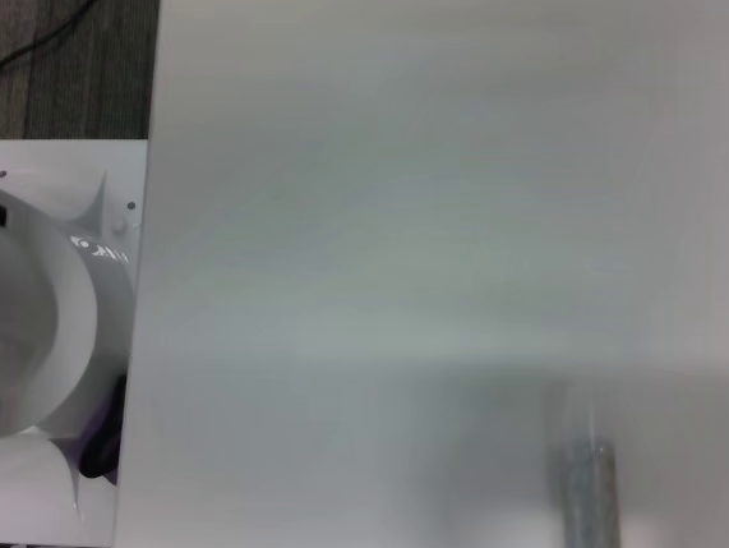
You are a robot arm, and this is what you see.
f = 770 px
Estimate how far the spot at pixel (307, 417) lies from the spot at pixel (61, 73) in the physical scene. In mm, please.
around 953 mm
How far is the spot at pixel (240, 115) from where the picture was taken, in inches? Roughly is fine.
around 9 in
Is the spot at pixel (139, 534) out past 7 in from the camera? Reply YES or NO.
YES
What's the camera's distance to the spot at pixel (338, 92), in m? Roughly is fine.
around 0.24 m
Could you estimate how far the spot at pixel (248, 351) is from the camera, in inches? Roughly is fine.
around 9 in
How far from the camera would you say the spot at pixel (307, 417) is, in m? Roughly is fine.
around 0.22 m
